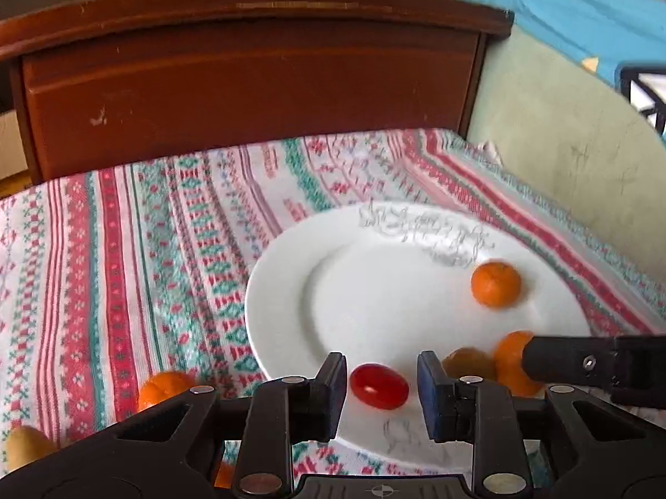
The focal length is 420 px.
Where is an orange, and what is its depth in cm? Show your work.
Pixel: (496, 286)
Edges: (470, 284), (521, 284)
Apparent size = 521 - 470 = 51 px
Real size ~ 3.1 cm
Distance from the camera = focal length * real size / apparent size = 420 * 3.1 / 51 = 25.5 cm
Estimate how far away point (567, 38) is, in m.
0.326
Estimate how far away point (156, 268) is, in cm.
23.7
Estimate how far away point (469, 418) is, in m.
0.105
